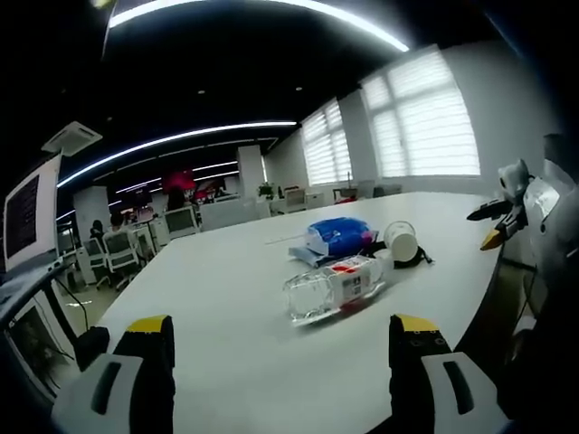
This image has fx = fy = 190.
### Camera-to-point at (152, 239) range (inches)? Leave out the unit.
129.2

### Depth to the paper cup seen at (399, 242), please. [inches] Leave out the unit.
12.1

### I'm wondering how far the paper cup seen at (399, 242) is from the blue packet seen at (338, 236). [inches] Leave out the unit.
5.5

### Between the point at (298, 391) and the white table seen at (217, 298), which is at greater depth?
white table seen at (217, 298)

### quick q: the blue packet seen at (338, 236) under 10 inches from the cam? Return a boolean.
false

